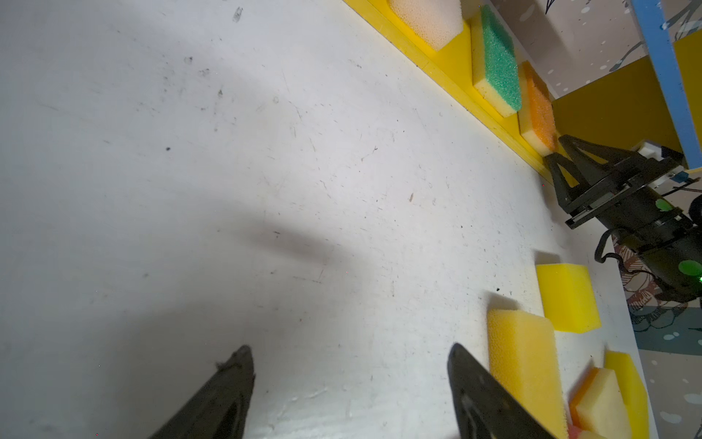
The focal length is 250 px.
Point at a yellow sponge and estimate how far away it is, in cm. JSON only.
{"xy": [569, 302], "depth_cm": 27.6}
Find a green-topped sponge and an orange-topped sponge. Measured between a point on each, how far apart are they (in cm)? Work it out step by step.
Green-topped sponge: at (495, 74), depth ≈ 27.5 cm
Orange-topped sponge: at (537, 122), depth ≈ 32.8 cm
Gap in the image plane ≈ 9.3 cm
Depth gap = 32.8 - 27.5 = 5.3 cm
Straight-line distance = sqrt(gap in the image plane^2 + depth gap^2) = sqrt(9.3^2 + 5.3^2) = 10.7 cm
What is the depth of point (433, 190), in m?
0.216
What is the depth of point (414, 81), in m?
0.235
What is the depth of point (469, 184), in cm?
25.4
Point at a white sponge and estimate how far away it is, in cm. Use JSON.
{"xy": [432, 17], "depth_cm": 21.6}
